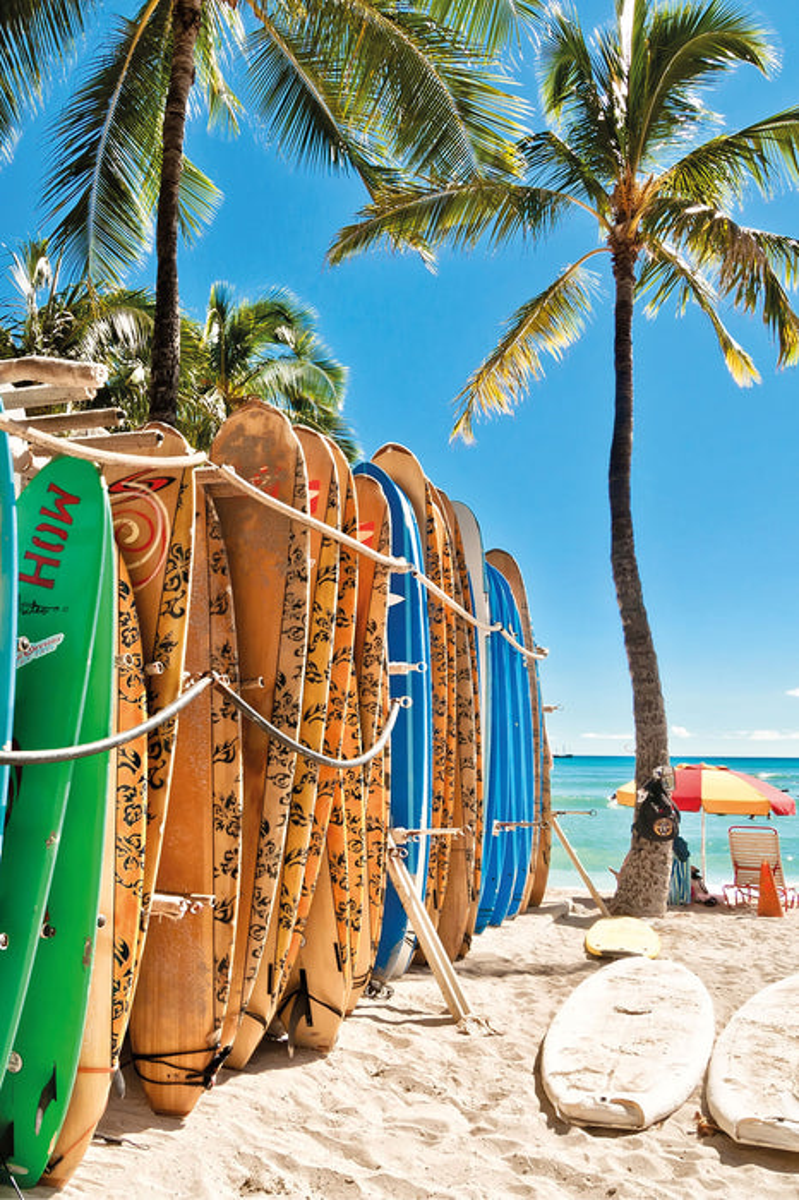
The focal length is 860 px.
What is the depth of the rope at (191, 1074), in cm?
244.7
